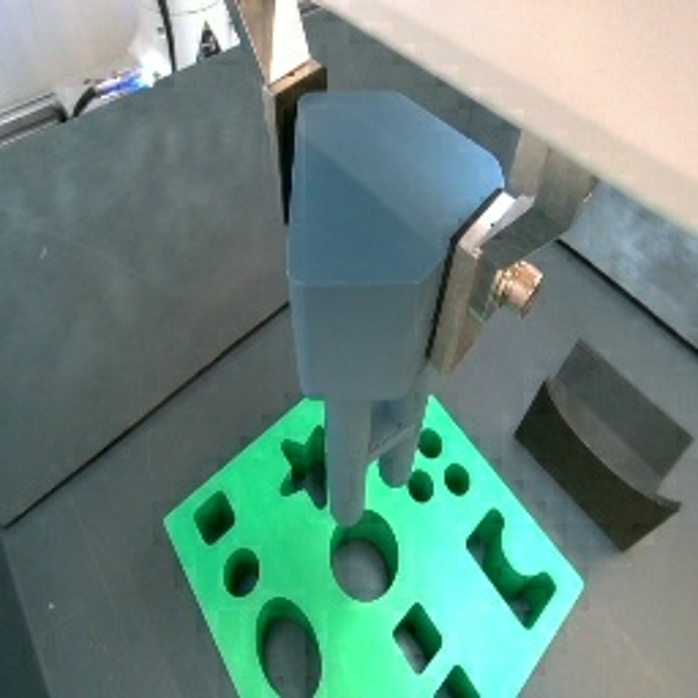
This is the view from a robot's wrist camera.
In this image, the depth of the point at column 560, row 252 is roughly 563 millimetres.
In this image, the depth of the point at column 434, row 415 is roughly 378 millimetres.
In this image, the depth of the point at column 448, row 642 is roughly 294 millimetres.
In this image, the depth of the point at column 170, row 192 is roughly 392 millimetres.
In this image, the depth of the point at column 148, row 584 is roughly 352 millimetres.
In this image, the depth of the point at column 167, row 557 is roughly 363 millimetres.
